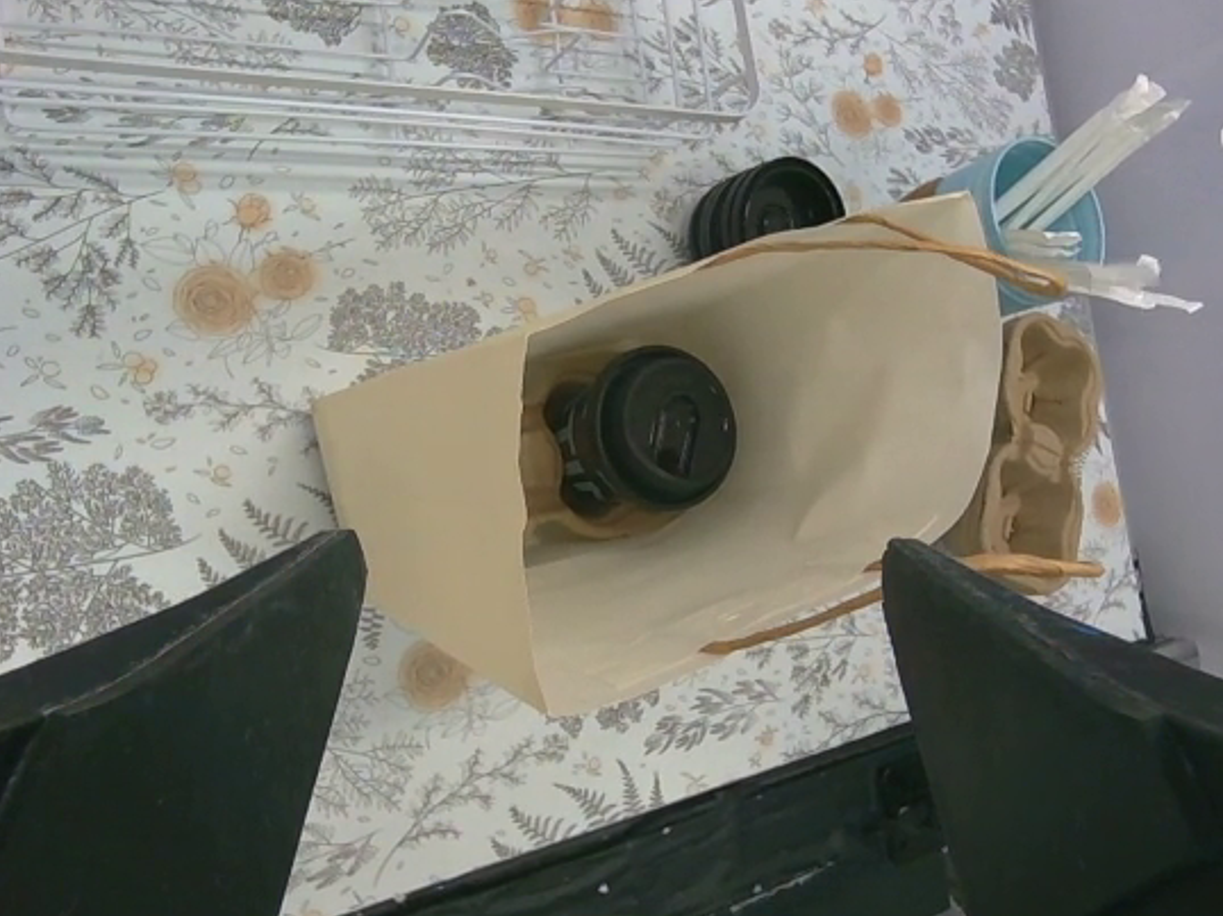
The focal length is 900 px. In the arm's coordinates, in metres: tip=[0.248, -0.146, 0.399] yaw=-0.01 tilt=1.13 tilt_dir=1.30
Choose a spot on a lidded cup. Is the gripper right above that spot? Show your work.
Lidded cup: pixel (669, 430)
Going straight down, the gripper lands at: (287, 598)
Error right in the image ≈ 0.164 m
Error up in the image ≈ 0.087 m
Image right, in the arm's axes = (cos(yaw), sin(yaw)) = (cos(-0.01), sin(-0.01)) = (1.000, -0.010)
Image up, in the arm's axes = (-sin(yaw), cos(yaw)) = (0.010, 1.000)
Move = error right × image right + error up × image up = 0.164 × (1.000, -0.010) + 0.087 × (0.010, 1.000) = (0.165, 0.085) m
Target = tip + move = (0.248, -0.146) + (0.165, 0.085) = (0.413, -0.061) m
Length of the move = √(0.165² + 0.085²) = 0.186 m
Lined up (within 0.02 m)? 0.186 ≥ 0.02, so no
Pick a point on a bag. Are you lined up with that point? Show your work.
Bag: pixel (828, 487)
Going straight down, the gripper lands at: (287, 598)
Error right in the image ≈ 0.210 m
Error up in the image ≈ 0.052 m
Image right, in the arm's axes = (cos(yaw), sin(yaw)) = (cos(-0.01), sin(-0.01)) = (1.000, -0.010)
Image up, in the arm's axes = (-sin(yaw), cos(yaw)) = (0.010, 1.000)
Move = error right × image right + error up × image up = 0.210 × (1.000, -0.010) + 0.052 × (0.010, 1.000) = (0.211, 0.050) m
Target = tip + move = (0.248, -0.146) + (0.211, 0.050) = (0.459, -0.096) m
Length of the move = √(0.211² + 0.050²) = 0.217 m
Lined up (within 0.02 m)? 0.217 ≥ 0.02, so no
